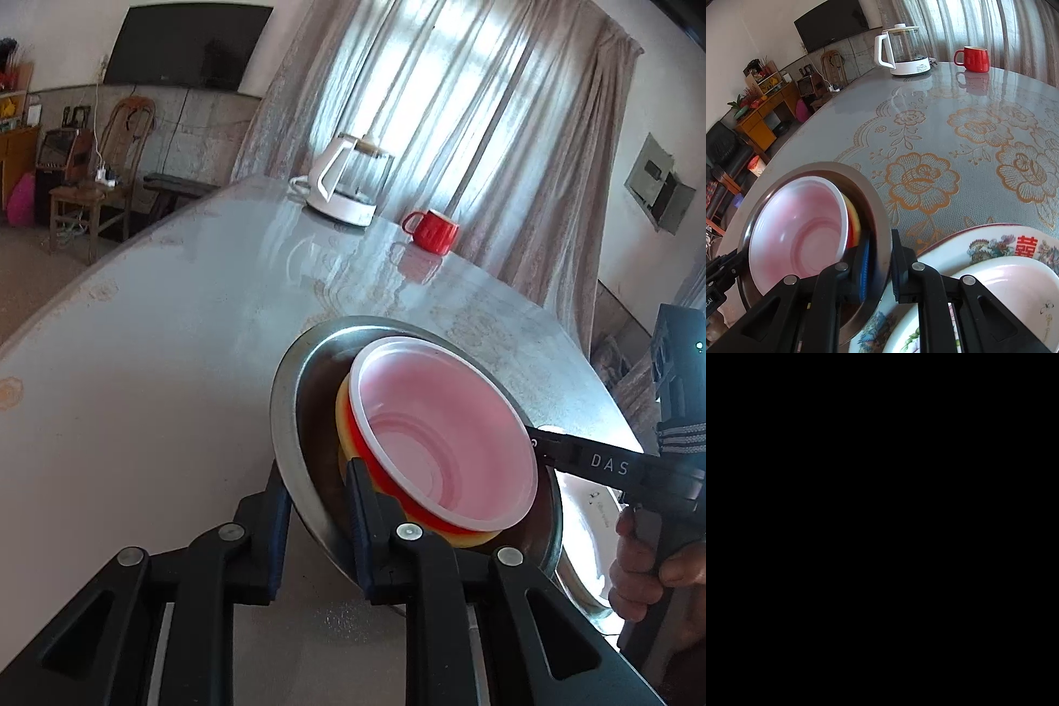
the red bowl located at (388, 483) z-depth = 10.8 centimetres.
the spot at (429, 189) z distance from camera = 165.5 centimetres.
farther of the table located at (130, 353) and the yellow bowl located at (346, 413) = The table.
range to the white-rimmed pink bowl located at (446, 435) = 18.1 centimetres.
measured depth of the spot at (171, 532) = 11.3 centimetres.
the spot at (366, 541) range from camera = 7.3 centimetres.
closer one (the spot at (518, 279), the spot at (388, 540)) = The spot at (388, 540).
